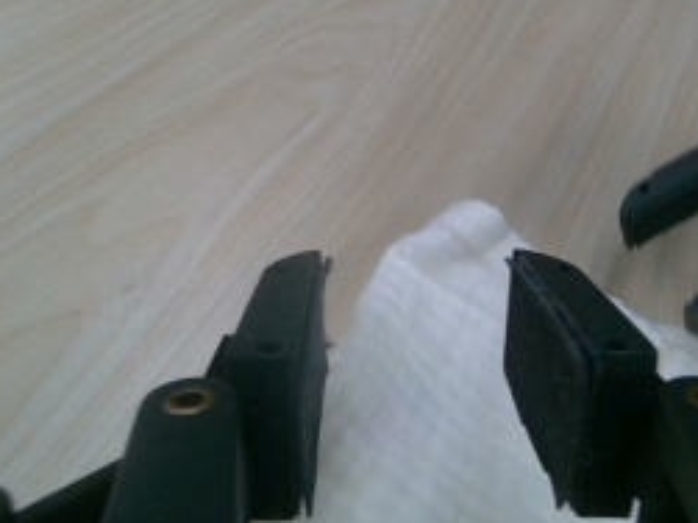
Input: Estimate the distance between the camera and the cloth at (437, 399). Use centimetres. Digits only.
Output: 16.8
Input: the point at (68, 510) or the point at (668, 40) nearer to camera
Output: point at (68, 510)
Input: Is the point at (15, 376) or is the point at (129, 232) the farther one from the camera?
Output: point at (129, 232)
Input: Estimate the real-world distance between the cloth at (437, 399) and the point at (246, 401). Use centimetres. Digits only.
Output: 10.4
Input: Let me know the depth of the point at (171, 307). Use centimetres. Digits only.
Output: 17.2
Input: camera to the point at (607, 401) distance pls
Use centimetres. Digits only.
Output: 7.0
Input: What's the camera's distance to the point at (246, 401)? Use centimetres. Digits only.
Output: 7.3
Input: distance from the point at (129, 232) to the point at (668, 40)? Use centimetres. Digits only.
Output: 29.9
